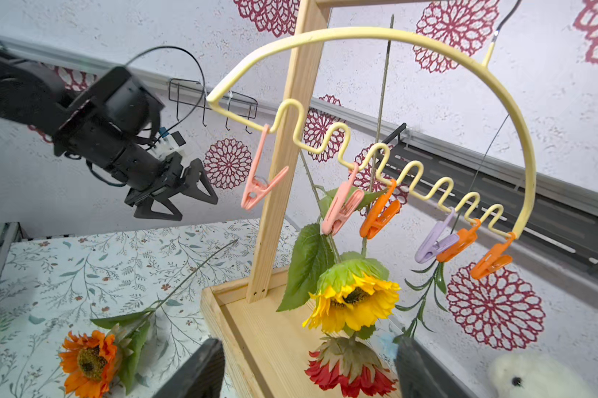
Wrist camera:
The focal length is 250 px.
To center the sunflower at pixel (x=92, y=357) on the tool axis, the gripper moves 12.1 inches left and 9.3 inches down.
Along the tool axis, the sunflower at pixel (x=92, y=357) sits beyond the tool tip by 6.3 inches.
